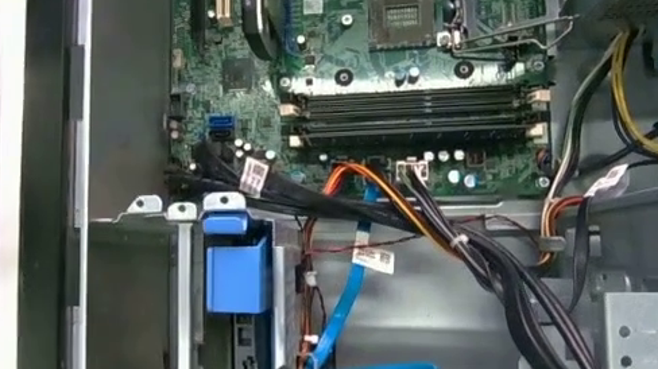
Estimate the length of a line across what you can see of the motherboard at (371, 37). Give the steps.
Real size ≈ 24.7 cm
Endpoints: (173, 31), (552, 43)
Size in pixels = √((552 - 173)² + (43 - 31)²) = 379 px
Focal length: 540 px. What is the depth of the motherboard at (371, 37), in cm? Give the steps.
Depth = focal length · real size / size in pixels = 540 · 24.7 / 379 = 35.2 cm
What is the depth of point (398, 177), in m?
0.32
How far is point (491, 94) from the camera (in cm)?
32.7
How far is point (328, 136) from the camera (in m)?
0.34
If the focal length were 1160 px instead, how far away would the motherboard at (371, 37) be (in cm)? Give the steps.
Depth = focal length · real size / size in pixels = 1160 · 24.7 / 379 = 75.6 cm
